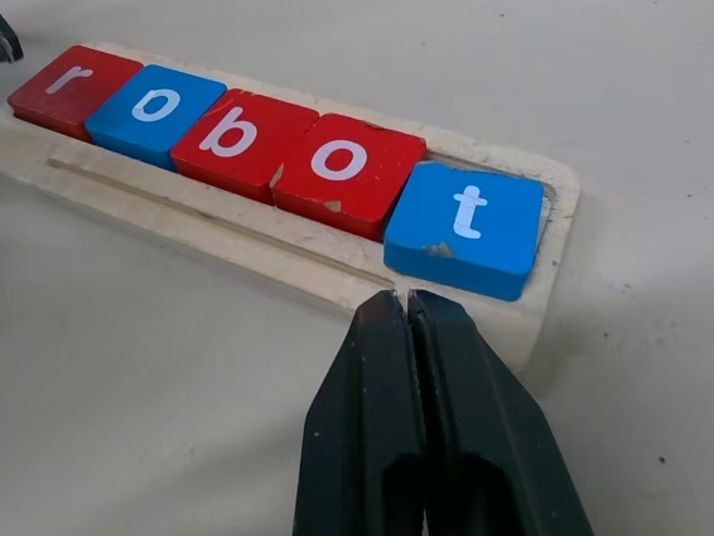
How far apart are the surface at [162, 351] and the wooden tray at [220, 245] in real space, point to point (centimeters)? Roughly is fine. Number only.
3

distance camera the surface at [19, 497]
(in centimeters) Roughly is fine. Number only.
10

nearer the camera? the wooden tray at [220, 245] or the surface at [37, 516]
surface at [37, 516]

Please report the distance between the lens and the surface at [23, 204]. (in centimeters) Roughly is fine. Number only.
14

